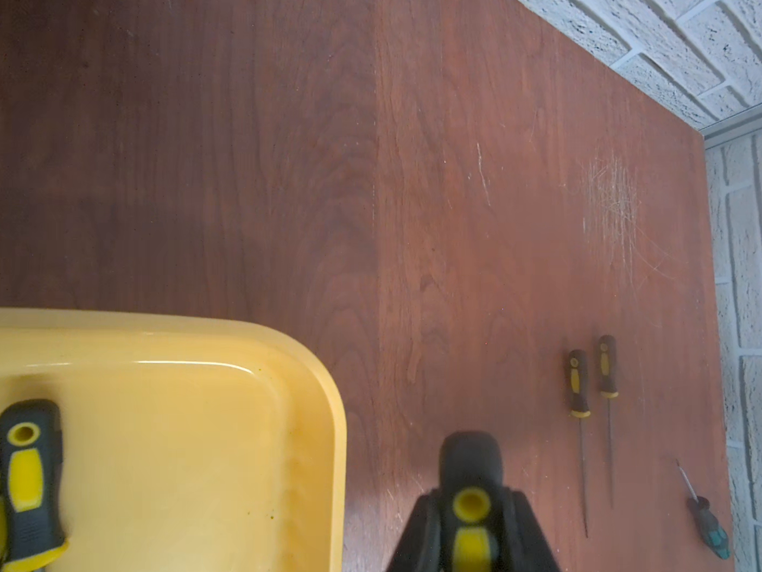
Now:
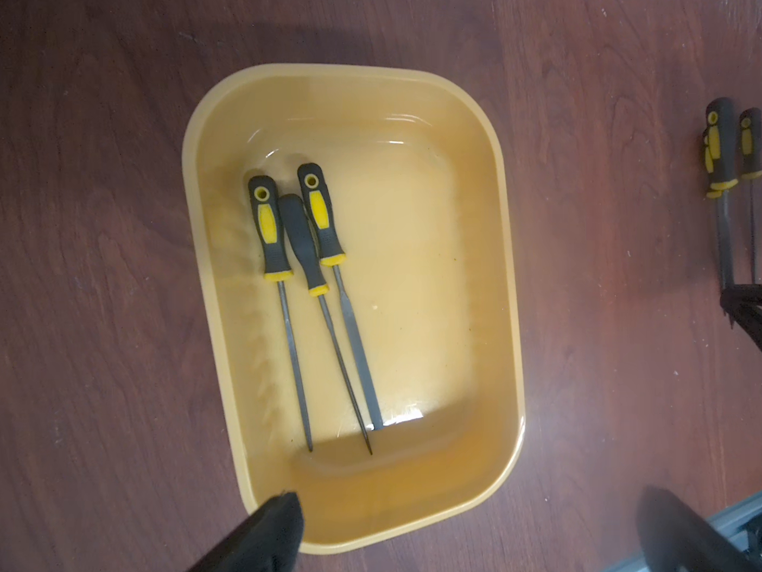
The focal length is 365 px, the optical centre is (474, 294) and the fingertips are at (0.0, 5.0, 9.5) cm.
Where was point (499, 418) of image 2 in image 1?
out of view
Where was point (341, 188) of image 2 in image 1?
[102, 425]
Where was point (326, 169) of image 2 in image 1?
[74, 400]
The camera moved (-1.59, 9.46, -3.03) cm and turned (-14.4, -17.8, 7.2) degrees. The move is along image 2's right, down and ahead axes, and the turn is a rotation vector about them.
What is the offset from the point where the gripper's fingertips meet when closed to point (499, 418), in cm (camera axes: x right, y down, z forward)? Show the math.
Match in image 1: out of view, so can't triangulate
Depth ≈ 25.9 cm
Right of the camera ≈ 1.8 cm
Down from the camera ≈ 8.2 cm
Offset = (right, down, depth) - fingertips = (1.8, 8.2, 25.9) - (0.0, 5.0, 9.5) = (1.8, 3.2, 16.4) cm
Between the fingers? no
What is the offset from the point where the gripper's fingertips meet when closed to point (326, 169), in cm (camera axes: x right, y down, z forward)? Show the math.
Match in image 1: (74, 400)
Lens distortion: small, but non-square pixels can throw off triangulation
Depth ≈ 25.0 cm
Right of the camera ≈ -10.1 cm
Down from the camera ≈ -8.1 cm
Offset = (right, down, depth) - fingertips = (-10.1, -8.1, 25.0) - (0.0, 5.0, 9.5) = (-10.1, -13.1, 15.5) cm
Between the fingers? no
